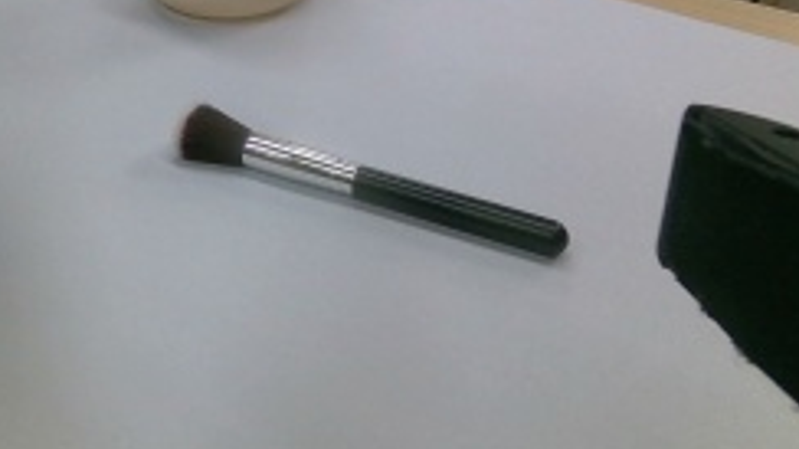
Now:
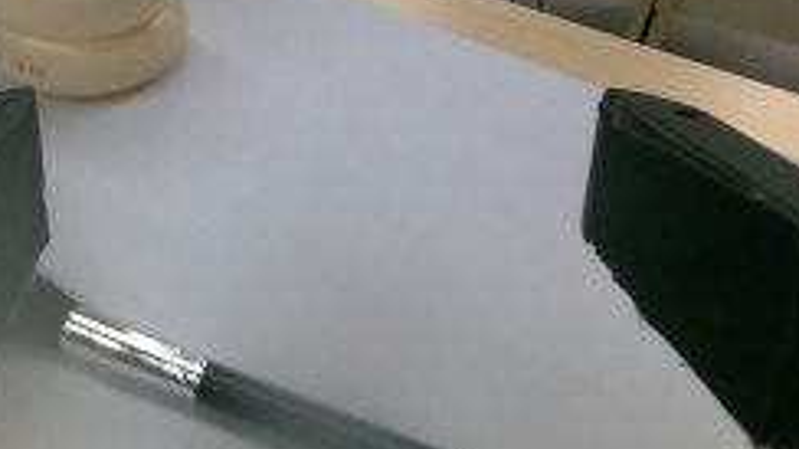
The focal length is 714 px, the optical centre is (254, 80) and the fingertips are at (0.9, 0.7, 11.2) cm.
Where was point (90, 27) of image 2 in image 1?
out of view
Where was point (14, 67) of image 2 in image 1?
out of view
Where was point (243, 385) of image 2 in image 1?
[388, 178]
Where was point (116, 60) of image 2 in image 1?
out of view
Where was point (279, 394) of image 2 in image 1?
[418, 185]
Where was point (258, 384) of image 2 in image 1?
[400, 178]
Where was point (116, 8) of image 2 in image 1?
out of view
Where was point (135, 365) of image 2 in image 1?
[303, 169]
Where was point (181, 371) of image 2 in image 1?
[340, 172]
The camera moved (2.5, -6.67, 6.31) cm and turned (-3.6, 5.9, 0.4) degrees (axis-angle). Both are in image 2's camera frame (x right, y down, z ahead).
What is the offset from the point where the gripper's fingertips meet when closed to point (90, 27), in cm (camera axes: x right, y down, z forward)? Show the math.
Same point in image 1: out of view, so can't triangulate
Depth by eye ~ 30.5 cm
Right of the camera = (x - centre x) * depth / focal length = (90 - 254) * 30.5 / 714 = -7.0 cm
Down from the camera = (y - centre y) * depth / focal length = (27 - 80) * 30.5 / 714 = -2.3 cm
From the fingertips = (right, down, depth) - fingertips = (-7.0, -2.3, 30.5) - (0.9, 0.7, 11.2) = (-7.9, -3.0, 19.3) cm
Between the fingers? no
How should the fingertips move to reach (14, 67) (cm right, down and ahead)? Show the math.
Same point in image 1: out of view, so can't triangulate
Depth by eye ~ 31.7 cm
Right of the camera = (x - centre x) * depth / focal length = (14 - 254) * 31.7 / 714 = -10.7 cm
Down from the camera = (y - centre y) * depth / focal length = (67 - 80) * 31.7 / 714 = -0.6 cm
From the fingertips = (right, down, depth) - fingertips = (-10.7, -0.6, 31.7) - (0.9, 0.7, 11.2) = (-11.6, -1.3, 20.5) cm
Between the fingers? no
